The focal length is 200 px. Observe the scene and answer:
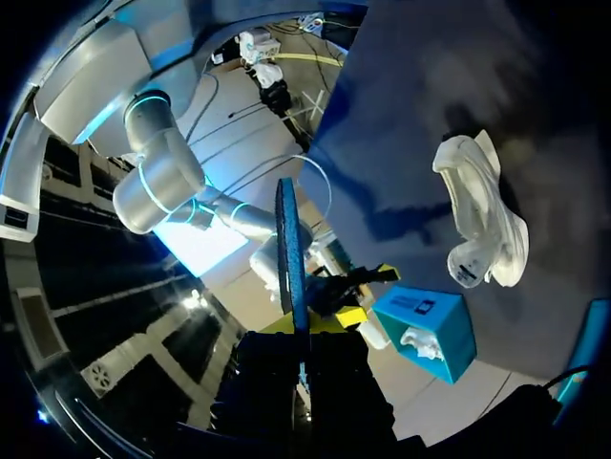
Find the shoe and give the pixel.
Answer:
(482, 215)

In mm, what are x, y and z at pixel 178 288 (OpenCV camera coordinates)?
(-3772, 1619, 5063)

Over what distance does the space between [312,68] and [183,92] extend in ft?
4.927

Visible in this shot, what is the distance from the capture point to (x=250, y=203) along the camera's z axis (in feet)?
7.052

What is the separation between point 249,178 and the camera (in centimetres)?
213.4

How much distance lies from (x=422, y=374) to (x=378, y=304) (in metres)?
1.750

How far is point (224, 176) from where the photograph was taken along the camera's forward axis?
2.086 metres

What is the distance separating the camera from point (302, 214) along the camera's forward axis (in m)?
2.316

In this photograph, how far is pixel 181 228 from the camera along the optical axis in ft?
4.834

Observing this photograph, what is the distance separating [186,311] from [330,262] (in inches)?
201.70

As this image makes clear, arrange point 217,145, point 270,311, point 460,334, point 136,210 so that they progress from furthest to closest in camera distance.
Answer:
point 270,311, point 217,145, point 460,334, point 136,210

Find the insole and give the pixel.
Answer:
(291, 249)

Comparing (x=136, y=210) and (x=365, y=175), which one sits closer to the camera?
(x=136, y=210)

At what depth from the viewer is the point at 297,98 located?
182.0 cm

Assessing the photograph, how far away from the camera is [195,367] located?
365.1cm

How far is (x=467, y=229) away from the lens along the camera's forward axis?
232 mm

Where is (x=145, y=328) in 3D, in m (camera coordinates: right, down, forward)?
(-3.451, 2.052, 3.028)

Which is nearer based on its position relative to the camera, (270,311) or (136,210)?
(136,210)

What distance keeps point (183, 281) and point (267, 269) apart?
638.2cm
